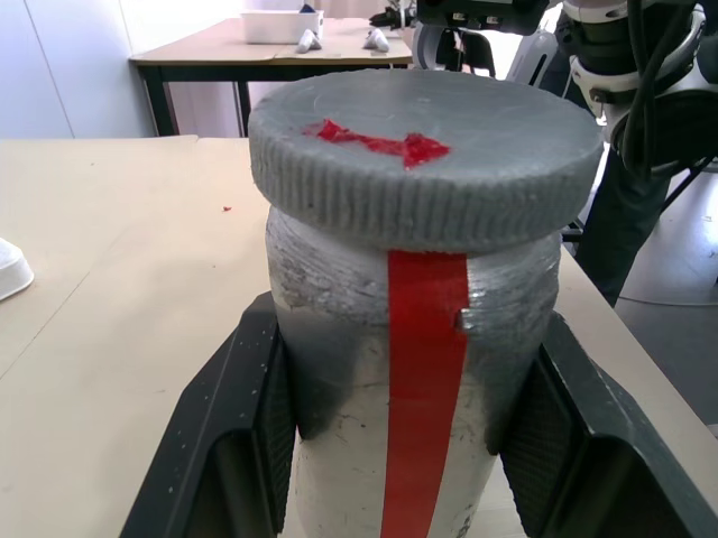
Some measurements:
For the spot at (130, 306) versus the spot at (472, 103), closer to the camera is the spot at (472, 103).
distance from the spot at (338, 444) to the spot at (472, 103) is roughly 5.8 centimetres
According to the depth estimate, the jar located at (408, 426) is 6.4 centimetres from the camera.
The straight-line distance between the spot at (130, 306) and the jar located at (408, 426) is 28.8 centimetres.
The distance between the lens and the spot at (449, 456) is 6.9 centimetres.
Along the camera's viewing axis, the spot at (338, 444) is 7.1 centimetres out.
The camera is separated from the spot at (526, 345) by 6.3 centimetres.
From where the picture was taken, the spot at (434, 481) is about 7.2 centimetres away.
